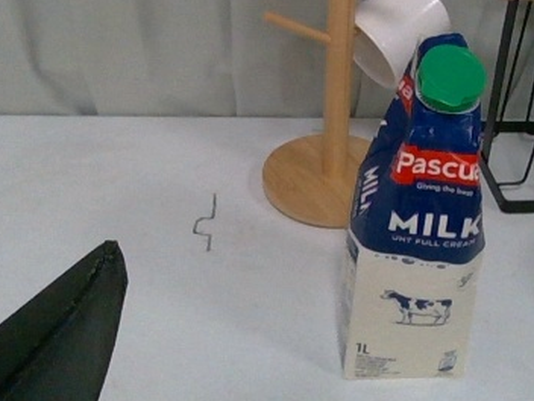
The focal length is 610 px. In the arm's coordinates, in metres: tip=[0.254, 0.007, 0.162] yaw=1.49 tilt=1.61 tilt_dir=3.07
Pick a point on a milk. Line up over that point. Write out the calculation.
Milk: at (416, 234)
Where the gripper would land: below the image
Gap right in the image: about 0.049 m
Gap up in the image: about 0.159 m
Image right, in the arm's axes = (cos(yaw), sin(yaw)) = (cos(1.49), sin(1.49)) = (0.081, 0.997)
Image up, in the arm's axes = (-sin(yaw), cos(yaw)) = (-0.997, 0.081)
Move = gap right * image right + gap up * image up = 0.049 * (0.081, 0.997) + 0.159 * (-0.997, 0.081) = (-0.155, 0.062) m
New position = tip + move = (0.254, 0.007) + (-0.155, 0.062) = (0.099, 0.069) m
Length of the move = sqrt((-0.155)^2 + 0.062^2) = 0.167 m
Lined up before the move (within 0.02 m)? 0.167 >= 0.02, so no
